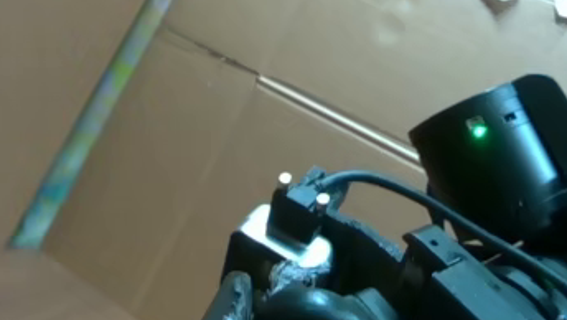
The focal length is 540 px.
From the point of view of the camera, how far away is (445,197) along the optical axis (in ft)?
0.821

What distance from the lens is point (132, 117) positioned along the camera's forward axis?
0.922 metres

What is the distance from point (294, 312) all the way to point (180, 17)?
0.895 meters

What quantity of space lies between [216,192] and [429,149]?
64.8cm

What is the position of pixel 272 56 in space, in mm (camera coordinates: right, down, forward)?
(-18, -169, 866)

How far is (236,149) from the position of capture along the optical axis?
0.871 metres

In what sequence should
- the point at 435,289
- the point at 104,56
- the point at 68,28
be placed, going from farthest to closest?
the point at 104,56
the point at 68,28
the point at 435,289

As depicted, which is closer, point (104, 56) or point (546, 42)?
point (546, 42)

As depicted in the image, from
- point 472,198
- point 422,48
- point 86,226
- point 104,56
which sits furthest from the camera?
point 86,226

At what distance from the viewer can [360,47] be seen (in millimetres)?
831

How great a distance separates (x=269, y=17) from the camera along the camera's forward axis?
0.871m

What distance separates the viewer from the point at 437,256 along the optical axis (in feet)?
0.583

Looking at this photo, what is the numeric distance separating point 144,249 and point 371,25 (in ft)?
1.703

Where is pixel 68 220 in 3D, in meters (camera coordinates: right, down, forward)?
(-0.376, 0.104, 0.941)

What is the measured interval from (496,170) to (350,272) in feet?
0.252

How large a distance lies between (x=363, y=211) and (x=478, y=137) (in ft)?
1.906

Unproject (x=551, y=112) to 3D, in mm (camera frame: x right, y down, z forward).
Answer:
(119, -21, 238)

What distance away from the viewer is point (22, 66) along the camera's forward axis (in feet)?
2.336

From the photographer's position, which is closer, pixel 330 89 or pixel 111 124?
pixel 330 89

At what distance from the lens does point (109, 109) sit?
93.4 centimetres

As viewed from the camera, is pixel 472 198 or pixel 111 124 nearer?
pixel 472 198

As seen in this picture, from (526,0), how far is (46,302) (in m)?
0.825

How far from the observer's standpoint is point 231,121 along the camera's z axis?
0.875 metres
